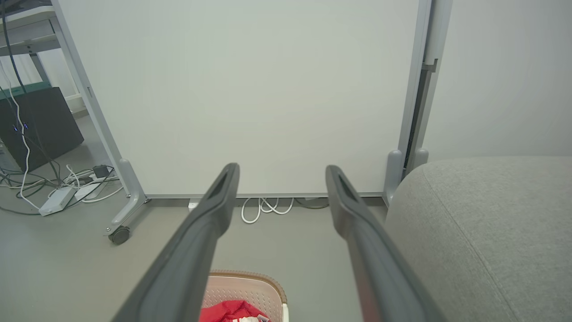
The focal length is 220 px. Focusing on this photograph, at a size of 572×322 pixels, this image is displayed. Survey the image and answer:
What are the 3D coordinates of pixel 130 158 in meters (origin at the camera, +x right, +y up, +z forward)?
(-0.560, 0.006, 0.789)

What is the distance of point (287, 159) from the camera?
726mm

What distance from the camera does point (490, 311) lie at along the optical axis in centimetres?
19.9

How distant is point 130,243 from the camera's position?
748 millimetres

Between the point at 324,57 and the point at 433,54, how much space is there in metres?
0.28

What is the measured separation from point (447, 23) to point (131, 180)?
3.601ft

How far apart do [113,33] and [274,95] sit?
0.48 metres

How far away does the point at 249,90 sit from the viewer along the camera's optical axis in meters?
0.63

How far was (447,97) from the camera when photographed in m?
0.59

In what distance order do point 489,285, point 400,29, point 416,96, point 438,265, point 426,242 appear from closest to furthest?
point 489,285 → point 438,265 → point 426,242 → point 400,29 → point 416,96

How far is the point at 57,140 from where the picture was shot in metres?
1.48

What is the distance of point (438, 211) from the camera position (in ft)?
1.06

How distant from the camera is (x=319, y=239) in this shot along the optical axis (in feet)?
2.29

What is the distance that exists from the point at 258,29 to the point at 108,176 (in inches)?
44.93

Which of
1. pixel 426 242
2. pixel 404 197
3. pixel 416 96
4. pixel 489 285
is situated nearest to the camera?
pixel 489 285

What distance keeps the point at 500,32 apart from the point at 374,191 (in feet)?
1.75

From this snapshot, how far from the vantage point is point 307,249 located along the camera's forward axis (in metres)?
0.67

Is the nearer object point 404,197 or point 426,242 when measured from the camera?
point 426,242

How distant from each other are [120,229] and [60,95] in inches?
57.30

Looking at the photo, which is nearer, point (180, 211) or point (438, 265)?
point (438, 265)

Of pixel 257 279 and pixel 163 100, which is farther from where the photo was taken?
pixel 163 100

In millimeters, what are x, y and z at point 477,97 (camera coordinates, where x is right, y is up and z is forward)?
(529, 171, 576)

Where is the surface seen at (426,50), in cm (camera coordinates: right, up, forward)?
(36.2, 27.8, 54.5)
